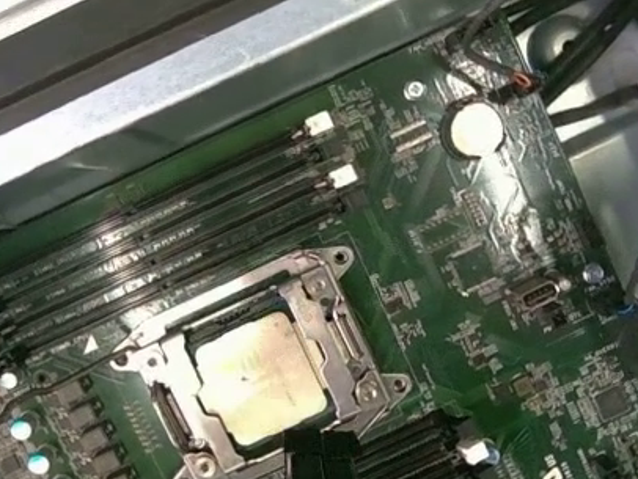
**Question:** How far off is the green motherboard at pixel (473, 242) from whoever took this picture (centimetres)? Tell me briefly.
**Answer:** Maybe 25 cm.

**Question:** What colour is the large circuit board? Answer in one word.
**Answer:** Green

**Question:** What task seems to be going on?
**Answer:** The robot or gripper seems to be working on the inside of a computer.

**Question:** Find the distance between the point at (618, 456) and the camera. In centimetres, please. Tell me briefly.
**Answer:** Approximately 26 cm.

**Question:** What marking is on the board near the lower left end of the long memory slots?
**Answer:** A small white triangle

